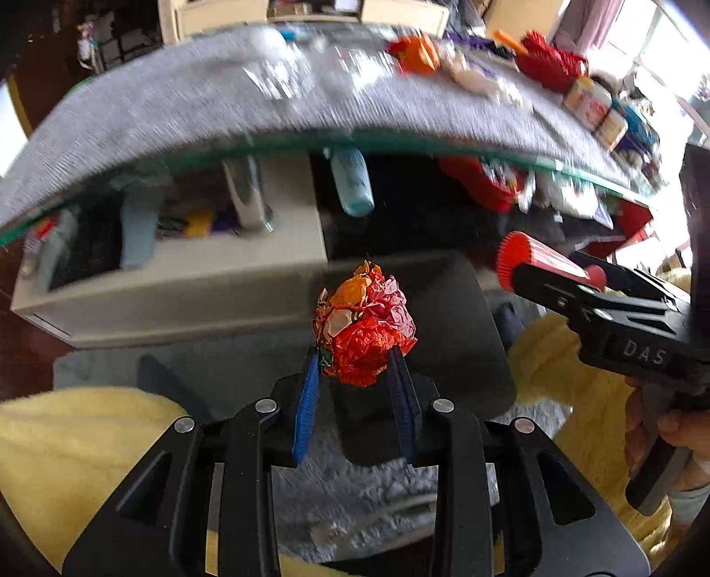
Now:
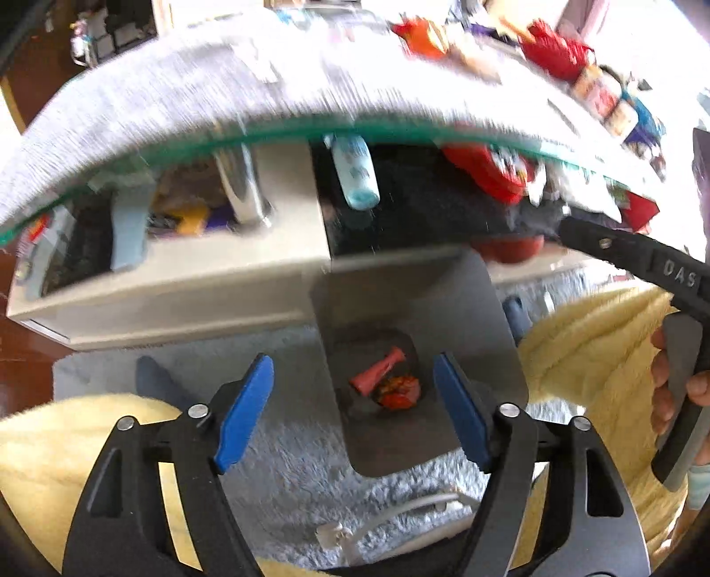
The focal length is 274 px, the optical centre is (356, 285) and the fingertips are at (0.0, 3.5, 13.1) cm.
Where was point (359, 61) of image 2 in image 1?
[356, 79]
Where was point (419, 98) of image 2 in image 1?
[412, 114]
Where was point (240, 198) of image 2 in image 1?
[245, 204]
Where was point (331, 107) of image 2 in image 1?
[329, 123]
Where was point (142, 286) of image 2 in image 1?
[150, 284]
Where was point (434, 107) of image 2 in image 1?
[426, 122]
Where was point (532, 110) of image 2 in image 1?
[520, 123]
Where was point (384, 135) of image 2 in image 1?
[380, 147]
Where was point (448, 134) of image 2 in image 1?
[440, 147]
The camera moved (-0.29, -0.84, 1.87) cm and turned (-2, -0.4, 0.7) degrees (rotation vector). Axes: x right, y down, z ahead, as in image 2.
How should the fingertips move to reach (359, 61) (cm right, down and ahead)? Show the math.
In image 1: (356, 79)
Lens distortion: too large to triangulate
Depth ~ 15.6 cm
Right of the camera ~ 0.3 cm
Down from the camera ~ -17.0 cm
Offset = (right, down, depth) - fingertips = (0.3, -17.0, 15.6) - (0.0, 3.5, 13.1) = (0.3, -20.5, 2.5) cm
Would the fingertips close on that exact spot? no
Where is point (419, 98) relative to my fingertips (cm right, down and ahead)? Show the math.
In image 1: (412, 114)
Lens distortion: too large to triangulate
Depth ~ 13.6 cm
Right of the camera ~ 3.9 cm
Down from the camera ~ -11.5 cm
Offset = (right, down, depth) - fingertips = (3.9, -11.5, 13.6) - (0.0, 3.5, 13.1) = (3.9, -15.0, 0.5) cm
Would the fingertips close on that exact spot? no
